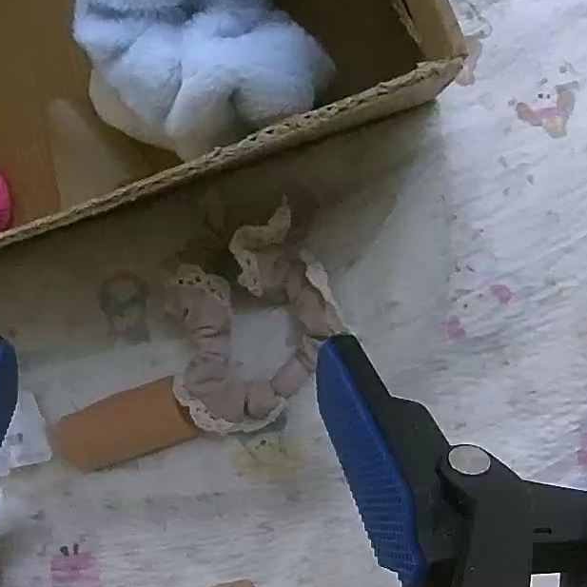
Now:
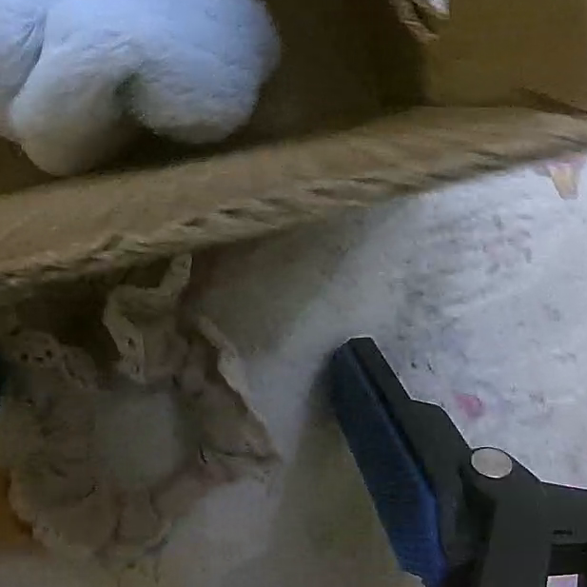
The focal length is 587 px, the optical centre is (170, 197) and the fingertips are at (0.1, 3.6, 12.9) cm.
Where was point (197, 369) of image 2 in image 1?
[295, 279]
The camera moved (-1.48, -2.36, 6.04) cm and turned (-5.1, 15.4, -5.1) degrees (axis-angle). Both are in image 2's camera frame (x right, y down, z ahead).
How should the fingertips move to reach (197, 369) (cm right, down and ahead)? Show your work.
Match in image 1: (295, 279)
Lens distortion: small
With the camera's turn undone = (295, 279) rotated by (5.1, -15.4, 5.1) degrees = (130, 228)
Disparity in y = 228 - 369 = -141 px
Pixels from centre = 228 - 197 = 31 px
Depth = (focal length * move down - pixels from centre * move ahead) / disparity = (587 * (-2.36) - 31 * 6.04) / (-141) = (-1385.32 - 187.24) / (-141) = -1572.56 / (-141) = 11.2 cm
Right of the camera = (x - centre x) * depth / focal length = (197 - 170) * 11.2 / 587 = 0.5 cm
Down from the camera = (y - centre y) * depth / focal length = (369 - 197) * 11.2 / 587 = 3.3 cm
Offset = (right, down, depth) - fingertips = (0.5, 3.3, 11.2) - (0.1, 3.6, 12.9) = (0.4, -0.3, -1.7) cm
Would closing now pinch that exact spot? yes
